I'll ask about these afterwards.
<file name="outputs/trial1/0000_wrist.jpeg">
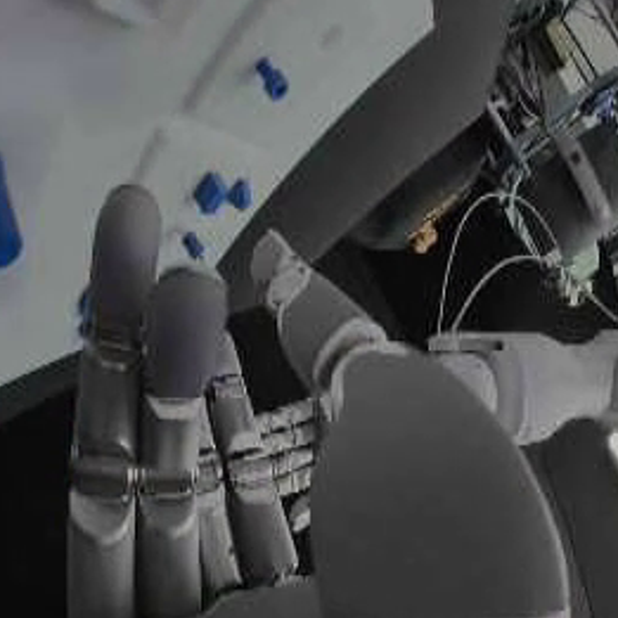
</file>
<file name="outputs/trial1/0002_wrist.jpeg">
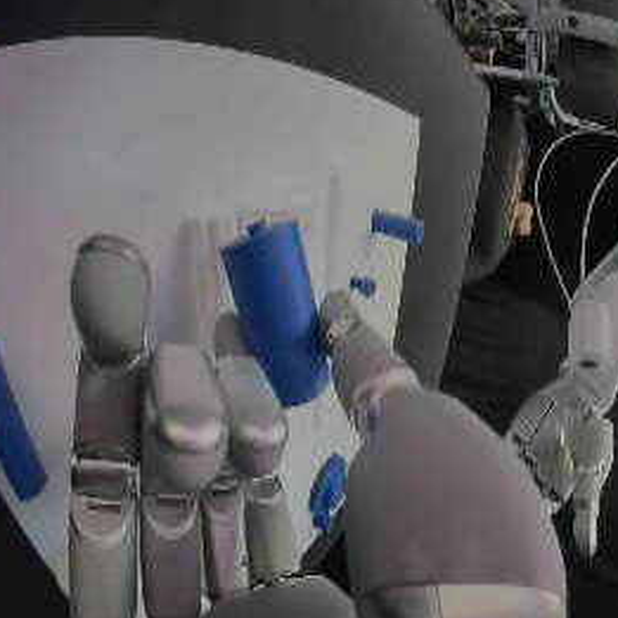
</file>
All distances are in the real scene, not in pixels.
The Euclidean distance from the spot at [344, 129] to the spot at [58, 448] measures 228 mm.
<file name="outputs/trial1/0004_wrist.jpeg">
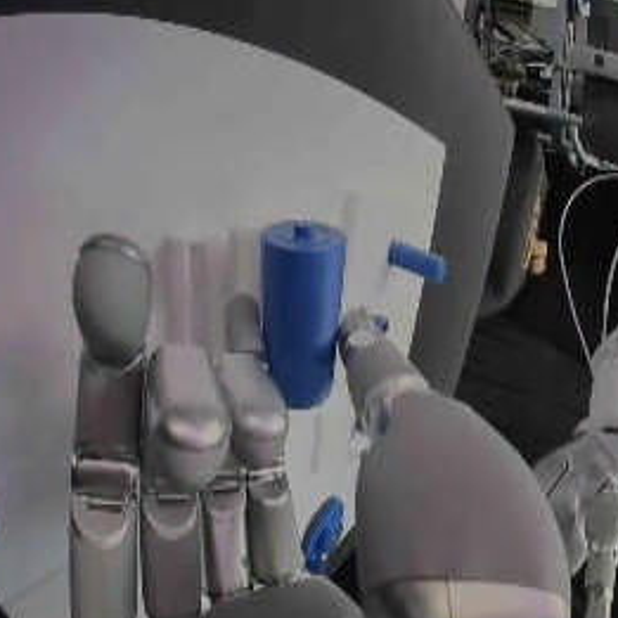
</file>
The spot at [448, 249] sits 379 mm from the camera.
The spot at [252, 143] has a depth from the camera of 135 mm.
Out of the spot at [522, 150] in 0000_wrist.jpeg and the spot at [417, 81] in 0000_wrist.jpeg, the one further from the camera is the spot at [522, 150] in 0000_wrist.jpeg.
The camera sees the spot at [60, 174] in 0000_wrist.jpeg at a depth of 130 mm.
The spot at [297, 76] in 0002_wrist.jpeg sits 176 mm from the camera.
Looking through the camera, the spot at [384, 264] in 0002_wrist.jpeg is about 316 mm away.
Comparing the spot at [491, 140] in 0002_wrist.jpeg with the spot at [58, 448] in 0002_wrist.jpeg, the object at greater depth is the spot at [491, 140] in 0002_wrist.jpeg.
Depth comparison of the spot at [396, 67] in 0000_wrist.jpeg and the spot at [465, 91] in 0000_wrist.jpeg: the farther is the spot at [465, 91] in 0000_wrist.jpeg.
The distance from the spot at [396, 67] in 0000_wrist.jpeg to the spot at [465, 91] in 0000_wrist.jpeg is 226 mm.
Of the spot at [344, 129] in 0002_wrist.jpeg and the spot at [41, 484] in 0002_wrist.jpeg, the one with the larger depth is the spot at [344, 129] in 0002_wrist.jpeg.
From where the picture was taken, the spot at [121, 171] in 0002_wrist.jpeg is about 113 mm away.
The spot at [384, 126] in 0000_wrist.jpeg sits 381 mm from the camera.
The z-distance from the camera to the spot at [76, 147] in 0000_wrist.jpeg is 129 mm.
